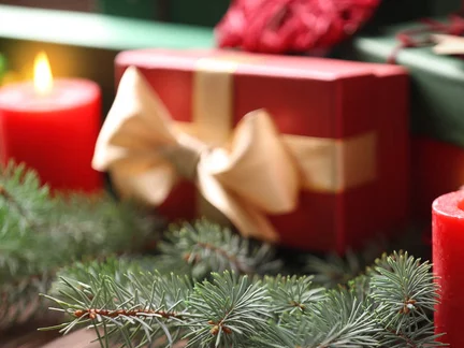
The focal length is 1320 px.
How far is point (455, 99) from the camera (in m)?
0.81
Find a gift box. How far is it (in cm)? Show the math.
Location: (264, 142)
Edge pixels: (107, 116), (408, 170)
Span in the image = sqrt((408 - 107)^2 + (170 - 116)^2) = 306 px
Actual span ≈ 19.0 cm
Depth = focal length * actual span / span in the image = 1320 * 19.0 / 306 = 82.0 cm
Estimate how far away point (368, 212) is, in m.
0.83
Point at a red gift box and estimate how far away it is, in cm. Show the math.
Location: (307, 118)
Edge pixels: (125, 52), (406, 189)
Span in the image = sqrt((406 - 125)^2 + (189 - 52)^2) = 313 px
Actual span ≈ 19.4 cm
Depth = focal length * actual span / span in the image = 1320 * 19.4 / 313 = 81.8 cm
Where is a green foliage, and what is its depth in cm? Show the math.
Location: (258, 312)
Edge pixels: (58, 289), (432, 328)
Span in the image = sqrt((432 - 58)^2 + (328 - 289)^2) = 376 px
Actual span ≈ 19.7 cm
Depth = focal length * actual span / span in the image = 1320 * 19.7 / 376 = 69.2 cm
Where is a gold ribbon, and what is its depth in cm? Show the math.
Location: (221, 151)
Edge pixels: (101, 130), (372, 179)
Span in the image = sqrt((372 - 101)^2 + (179 - 130)^2) = 275 px
Actual span ≈ 17.1 cm
Depth = focal length * actual span / span in the image = 1320 * 17.1 / 275 = 82.1 cm
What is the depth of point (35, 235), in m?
0.82
